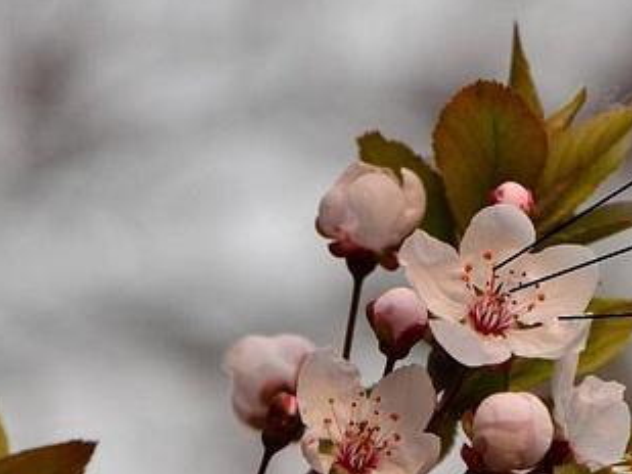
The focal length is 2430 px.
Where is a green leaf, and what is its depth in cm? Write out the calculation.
Pixel: (487, 146)
Opposite edges: (455, 221), (510, 90)
Apparent span = √((510 − 455)² + (221 − 90)²) = 142 px
Actual span ≈ 1.8 cm
Depth = focal length × actual span ÷ apparent span = 2430 × 1.8 ÷ 142 = 30.8 cm
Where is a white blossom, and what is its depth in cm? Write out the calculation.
Pixel: (495, 293)
Opposite edges: (401, 262), (581, 311)
Apparent span = √((581 − 401)² + (311 − 262)²) = 187 px
Actual span ≈ 2.3 cm
Depth = focal length × actual span ÷ apparent span = 2430 × 2.3 ÷ 187 = 29.9 cm
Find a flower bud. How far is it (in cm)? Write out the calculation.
Pixel: (371, 211)
Opposite edges: (322, 233), (422, 184)
Apparent span = √((422 − 322)² + (233 − 184)²) = 111 px
Actual span ≈ 1.4 cm
Depth = focal length × actual span ÷ apparent span = 2430 × 1.4 ÷ 111 = 30.6 cm
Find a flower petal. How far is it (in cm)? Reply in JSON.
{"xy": [395, 466], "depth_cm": 29.1}
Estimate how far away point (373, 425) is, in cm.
28.9
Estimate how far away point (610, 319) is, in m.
0.324
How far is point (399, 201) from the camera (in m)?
0.309
